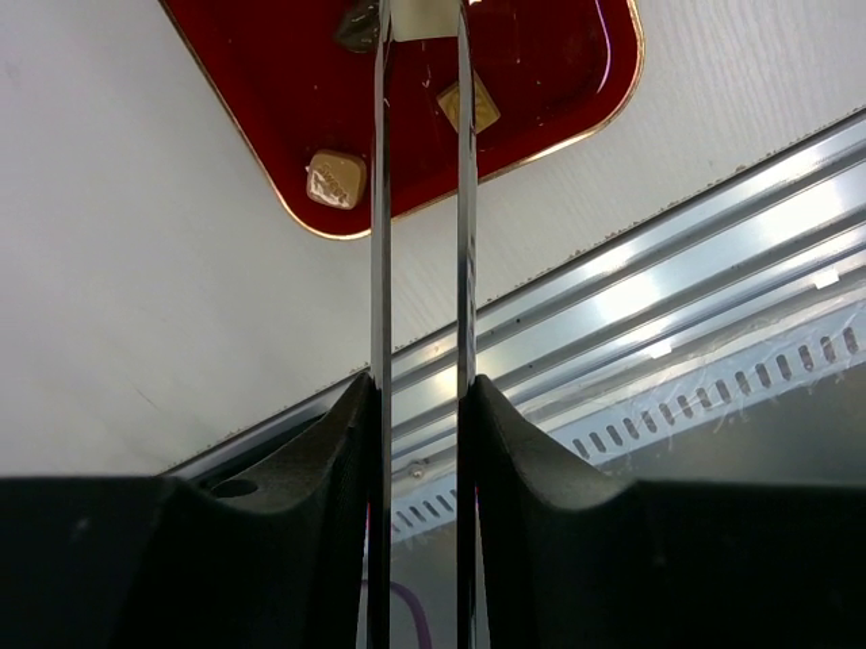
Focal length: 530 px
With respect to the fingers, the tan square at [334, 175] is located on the left.
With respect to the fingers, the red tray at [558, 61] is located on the right.
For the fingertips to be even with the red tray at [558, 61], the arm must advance 15.0 centimetres.
